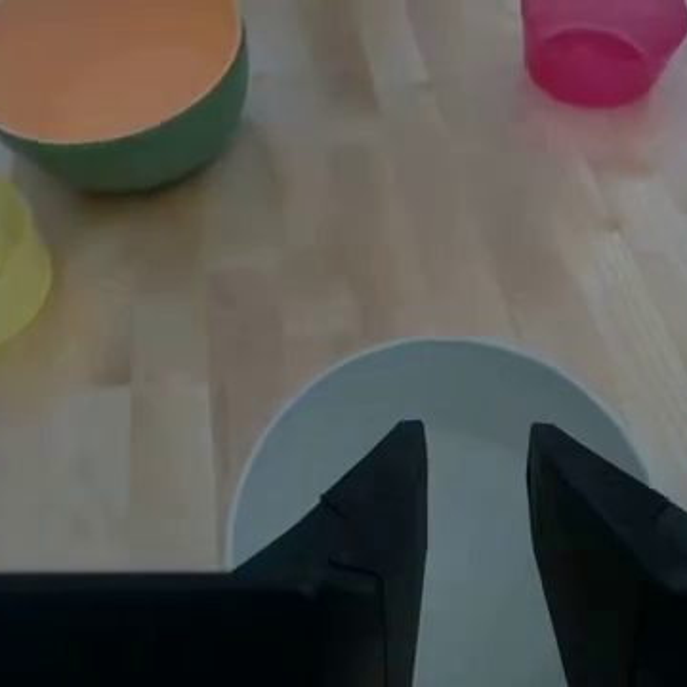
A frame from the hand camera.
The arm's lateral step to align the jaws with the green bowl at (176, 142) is 0.151 m to the left.
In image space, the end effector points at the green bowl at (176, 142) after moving up.
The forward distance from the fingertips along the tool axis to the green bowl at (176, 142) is 0.295 m.
